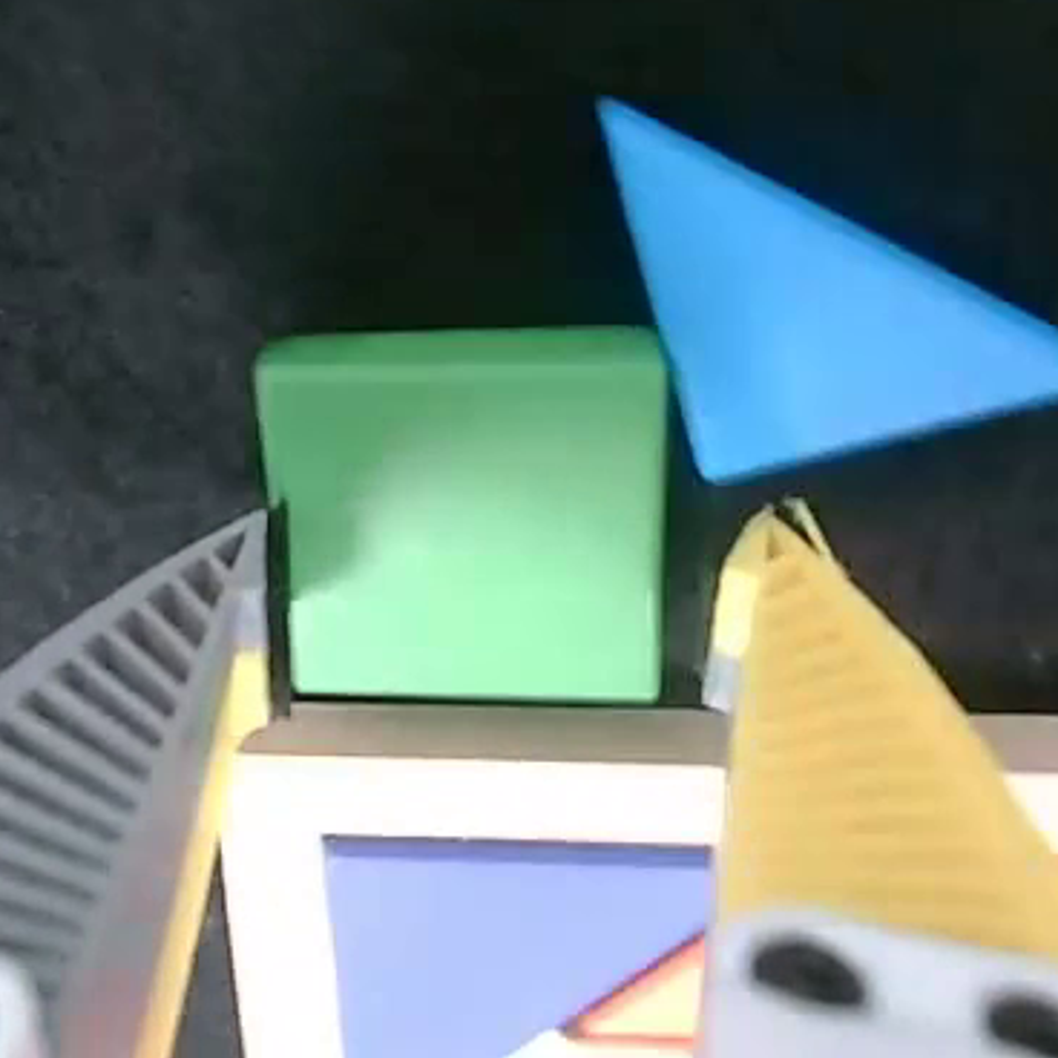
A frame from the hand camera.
Operator: From the camera's view, which side of the blue triangle should I push, left or right, to slide it toward the green square?
Robot: right
Operator: Suppose someone rolled the blue triangle directly at the green square. Would it head toward the left or right of the photo?
Robot: left
Operator: Measuring distance in pixels from the image's bottom edge, which of the blue triangle or the green square is farther?
Robot: the blue triangle
